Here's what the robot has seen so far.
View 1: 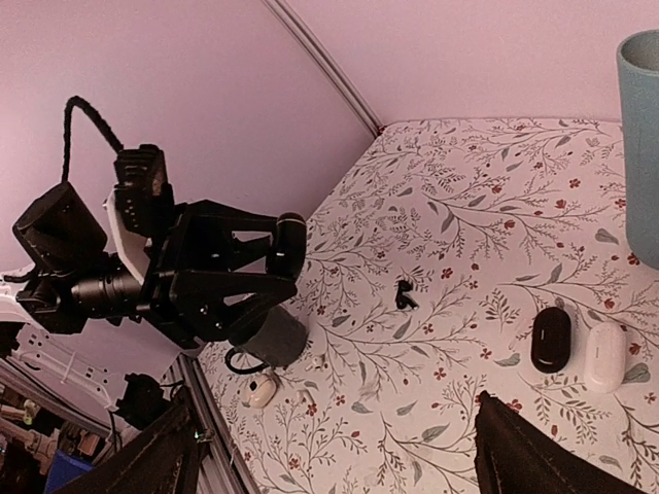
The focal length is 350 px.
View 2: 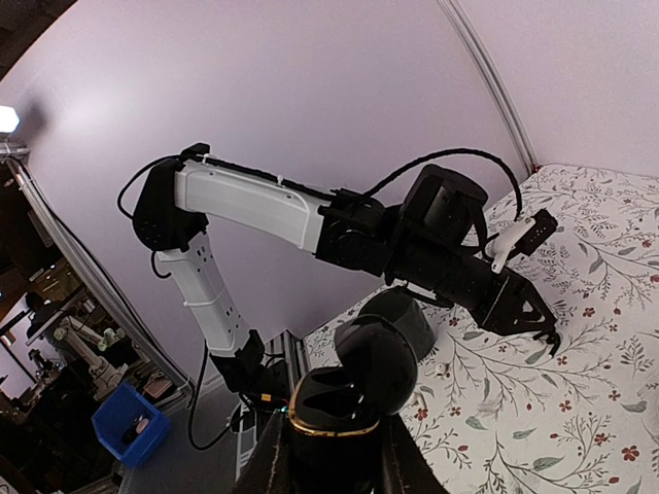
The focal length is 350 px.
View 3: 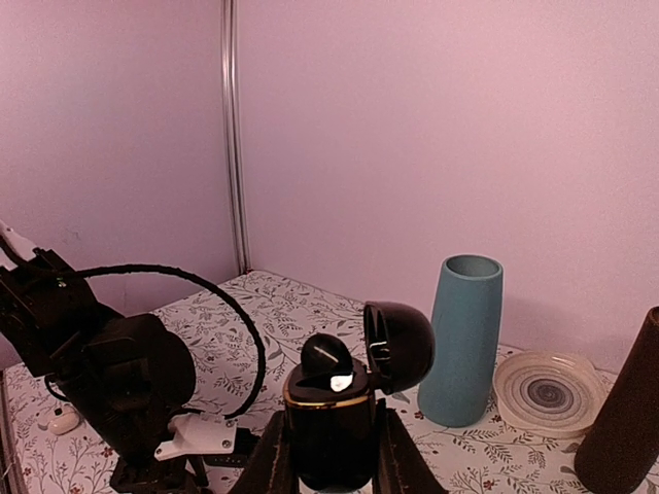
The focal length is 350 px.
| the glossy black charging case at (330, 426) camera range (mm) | 72 |
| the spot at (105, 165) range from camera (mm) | 653 |
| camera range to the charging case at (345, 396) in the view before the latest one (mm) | 78 |
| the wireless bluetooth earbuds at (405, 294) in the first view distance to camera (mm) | 453 |
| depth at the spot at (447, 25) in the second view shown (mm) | 675 |
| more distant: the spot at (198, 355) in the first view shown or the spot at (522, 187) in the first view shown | spot at (198, 355) in the first view shown |
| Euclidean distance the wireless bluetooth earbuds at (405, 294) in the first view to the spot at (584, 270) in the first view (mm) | 230 |
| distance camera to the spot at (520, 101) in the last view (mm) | 454 |
